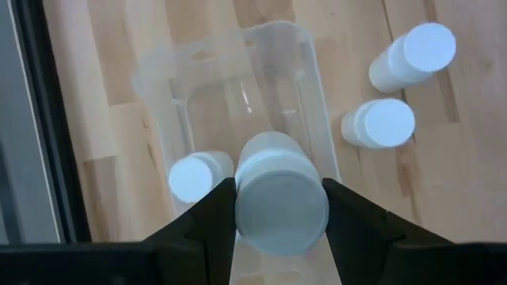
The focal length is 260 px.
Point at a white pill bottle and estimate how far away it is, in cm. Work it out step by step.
Position in the image: (282, 201)
Opposite edges: (237, 193), (325, 193)
Size in the image = 325 - 237 = 88 px
Physical size ≈ 3.2 cm
Depth = focal length * physical size / size in the image = 260 * 3.2 / 88 = 9.5 cm
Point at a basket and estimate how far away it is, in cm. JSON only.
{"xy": [230, 43], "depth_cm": 26.8}
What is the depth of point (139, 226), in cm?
28.2
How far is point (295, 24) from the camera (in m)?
0.26
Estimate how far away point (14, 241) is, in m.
0.30
